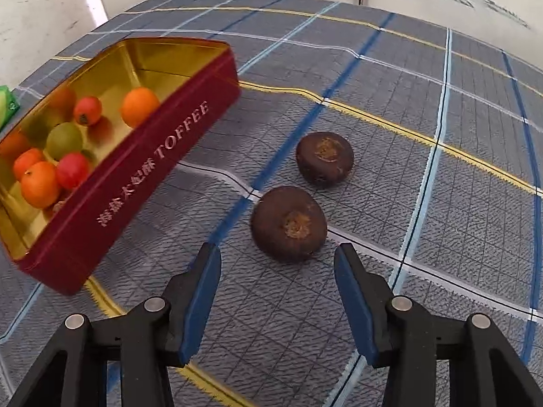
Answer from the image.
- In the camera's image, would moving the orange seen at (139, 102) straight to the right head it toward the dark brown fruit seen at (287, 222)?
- yes
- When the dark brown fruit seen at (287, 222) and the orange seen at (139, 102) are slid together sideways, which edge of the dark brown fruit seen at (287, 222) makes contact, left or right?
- left
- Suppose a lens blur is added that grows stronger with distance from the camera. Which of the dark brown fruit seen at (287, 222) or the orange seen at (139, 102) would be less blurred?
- the dark brown fruit
